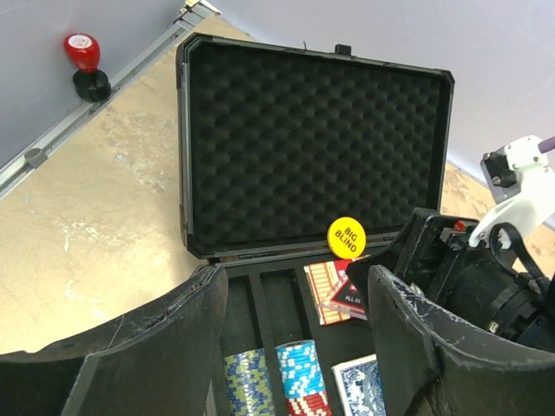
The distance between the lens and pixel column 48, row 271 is 38.3cm.
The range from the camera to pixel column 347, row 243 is 43.2cm.
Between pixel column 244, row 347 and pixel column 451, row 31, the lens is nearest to pixel column 244, row 347.
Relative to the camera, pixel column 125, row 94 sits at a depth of 50.6cm.
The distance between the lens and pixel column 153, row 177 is 46.3cm.
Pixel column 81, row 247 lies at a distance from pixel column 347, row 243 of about 28.4cm.
